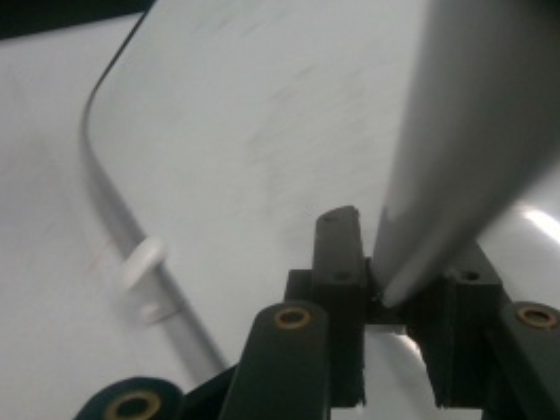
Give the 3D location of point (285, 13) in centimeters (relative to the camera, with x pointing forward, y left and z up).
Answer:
(17.9, -0.3, 7.5)

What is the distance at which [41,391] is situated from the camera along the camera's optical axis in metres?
0.183

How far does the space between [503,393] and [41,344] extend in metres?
0.187

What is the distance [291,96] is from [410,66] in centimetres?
4.5

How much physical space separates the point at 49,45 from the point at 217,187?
12.23 inches

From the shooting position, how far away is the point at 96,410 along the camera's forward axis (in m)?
0.060

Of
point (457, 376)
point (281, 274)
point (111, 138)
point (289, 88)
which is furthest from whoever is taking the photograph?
point (111, 138)

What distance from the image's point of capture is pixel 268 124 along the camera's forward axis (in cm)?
16.8

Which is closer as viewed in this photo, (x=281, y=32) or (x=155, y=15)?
(x=281, y=32)

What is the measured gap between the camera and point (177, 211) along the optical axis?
0.186m

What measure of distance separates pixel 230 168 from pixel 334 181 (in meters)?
0.047

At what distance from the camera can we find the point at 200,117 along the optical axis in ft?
0.633

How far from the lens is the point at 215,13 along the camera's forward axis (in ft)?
0.680

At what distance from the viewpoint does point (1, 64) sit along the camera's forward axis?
38.4 centimetres

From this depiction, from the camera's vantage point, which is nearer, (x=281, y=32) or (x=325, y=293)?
(x=325, y=293)

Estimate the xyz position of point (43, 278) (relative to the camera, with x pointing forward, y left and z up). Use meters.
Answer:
(0.224, 0.105, -0.031)

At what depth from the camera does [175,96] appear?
0.208 m

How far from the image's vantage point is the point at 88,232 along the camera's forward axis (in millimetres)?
244

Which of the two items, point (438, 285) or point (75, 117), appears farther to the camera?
point (75, 117)

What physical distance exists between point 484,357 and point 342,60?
11.2cm

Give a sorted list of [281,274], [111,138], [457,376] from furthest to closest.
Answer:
1. [111,138]
2. [281,274]
3. [457,376]

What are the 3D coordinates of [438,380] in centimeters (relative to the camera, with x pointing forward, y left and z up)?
(7.7, -2.8, -3.0)

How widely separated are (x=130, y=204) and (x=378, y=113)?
0.118 meters
